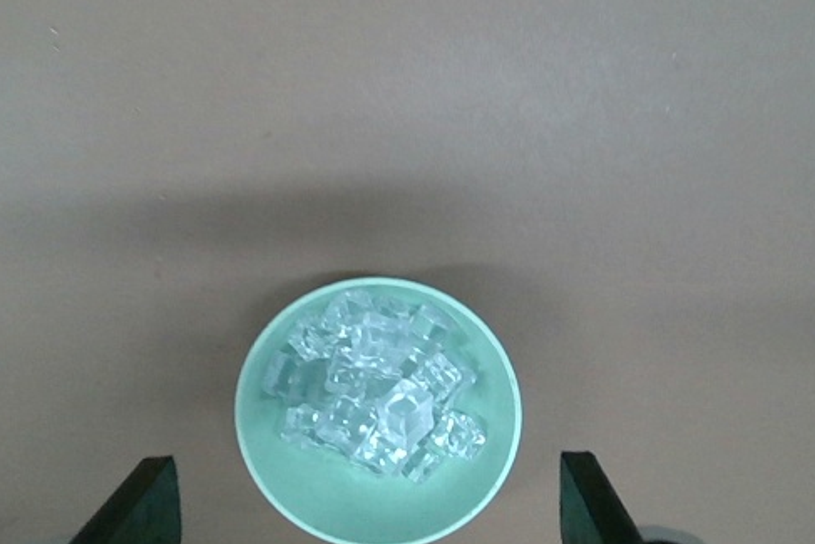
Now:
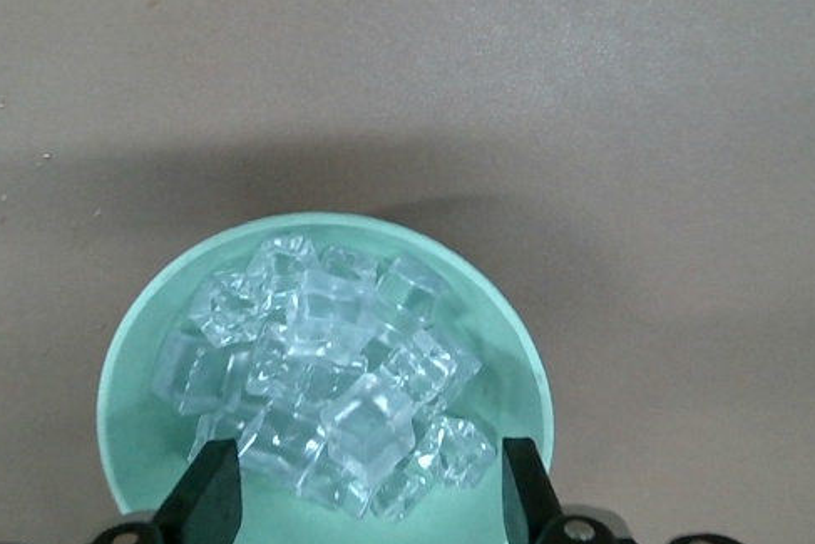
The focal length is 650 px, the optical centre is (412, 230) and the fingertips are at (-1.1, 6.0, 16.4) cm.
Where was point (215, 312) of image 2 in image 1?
[305, 338]
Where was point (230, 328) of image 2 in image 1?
[314, 349]
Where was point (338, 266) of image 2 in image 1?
[385, 310]
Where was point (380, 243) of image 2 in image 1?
[412, 295]
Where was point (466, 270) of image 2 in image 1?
[468, 314]
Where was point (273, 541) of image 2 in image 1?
[336, 492]
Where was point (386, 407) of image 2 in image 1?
[415, 402]
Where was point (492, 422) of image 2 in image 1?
[484, 416]
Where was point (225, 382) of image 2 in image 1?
[310, 384]
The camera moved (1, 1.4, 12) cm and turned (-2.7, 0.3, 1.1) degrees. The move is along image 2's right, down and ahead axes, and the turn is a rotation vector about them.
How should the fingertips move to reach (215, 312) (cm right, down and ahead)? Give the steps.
Same point in image 1: (305, 338)
Lens distortion: small
Corrected for the turn = (305, 338) rotated by (2.7, -0.3, -1.1) degrees = (304, 309)
Disparity in x = 304 − 215 = 89 px
Pixels from centre = 304 − 412 = -108 px
Depth = (focal length × move right − pixels from centre × move ahead) / disparity = (650 × 1 − (-108) × 12) / 89 = (650 − (-1296)) / 89 = 1946 / 89 = 21.9 cm
Right of the camera = (x − centre x) × depth / focal length = (215 − 412) × 21.9 / 650 = -6.6 cm
Down from the camera = (y − centre y) × depth / focal length = (312 − 230) × 21.9 / 650 = 2.8 cm
From the fingertips = (right, down, depth) − fingertips = (-6.6, 2.8, 21.9) − (-1.1, 6.0, 16.4) = (-5.5, -3.2, 5.5) cm
If I closed now, would that point be between the fingertips? no
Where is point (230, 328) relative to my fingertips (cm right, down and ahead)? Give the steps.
Same point in image 1: (314, 349)
Lens distortion: small
Corrected for the turn = (314, 349) rotated by (2.7, -0.3, -1.1) degrees = (313, 320)
Disparity in x = 313 − 230 = 83 px
Pixels from centre = 313 − 412 = -99 px
Depth = (focal length × move right − pixels from centre × move ahead) / disparity = (650 × 1 − (-99) × 12) / 83 = (650 − (-1188)) / 83 = 1838 / 83 = 22.1 cm
Right of the camera = (x − centre x) × depth / focal length = (230 − 412) × 22.1 / 650 = -6.2 cm
Down from the camera = (y − centre y) × depth / focal length = (328 − 230) × 22.1 / 650 = 3.3 cm
From the fingertips = (right, down, depth) − fingertips = (-6.2, 3.3, 22.1) − (-1.1, 6.0, 16.4) = (-5.1, -2.7, 5.7) cm
If I closed now, would that point be between the fingertips? no
